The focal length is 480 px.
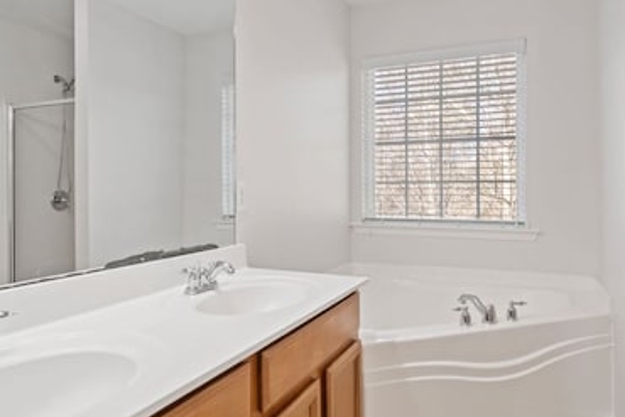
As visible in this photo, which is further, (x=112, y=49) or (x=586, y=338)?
(x=586, y=338)

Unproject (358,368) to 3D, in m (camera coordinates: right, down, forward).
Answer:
(0.17, 0.59, 1.77)

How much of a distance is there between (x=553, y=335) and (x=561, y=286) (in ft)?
2.80

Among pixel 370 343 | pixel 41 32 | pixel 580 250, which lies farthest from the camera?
pixel 580 250

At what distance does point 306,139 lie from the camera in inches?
107

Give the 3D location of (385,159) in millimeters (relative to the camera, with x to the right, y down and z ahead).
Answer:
(526, -354, 3400)

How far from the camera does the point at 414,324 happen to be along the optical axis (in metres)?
3.03

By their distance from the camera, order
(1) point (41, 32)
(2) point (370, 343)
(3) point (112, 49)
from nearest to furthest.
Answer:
(1) point (41, 32)
(3) point (112, 49)
(2) point (370, 343)

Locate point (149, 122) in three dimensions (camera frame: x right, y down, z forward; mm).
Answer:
(-565, -300, 1637)

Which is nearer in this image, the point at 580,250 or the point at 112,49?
the point at 112,49

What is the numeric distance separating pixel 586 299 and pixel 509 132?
1126 mm

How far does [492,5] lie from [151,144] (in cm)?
248

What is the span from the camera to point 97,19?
1.40 meters

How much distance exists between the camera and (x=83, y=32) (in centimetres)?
136

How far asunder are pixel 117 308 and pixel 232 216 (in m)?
0.72

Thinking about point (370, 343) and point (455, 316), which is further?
point (455, 316)

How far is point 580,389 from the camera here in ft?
7.34

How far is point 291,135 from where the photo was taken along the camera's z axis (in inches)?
99.8

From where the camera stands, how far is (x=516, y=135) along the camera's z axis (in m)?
3.07

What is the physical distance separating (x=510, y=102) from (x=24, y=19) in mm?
2762

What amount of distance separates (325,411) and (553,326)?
1.27m

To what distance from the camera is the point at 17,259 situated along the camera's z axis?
1194 mm

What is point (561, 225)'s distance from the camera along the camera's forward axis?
116 inches
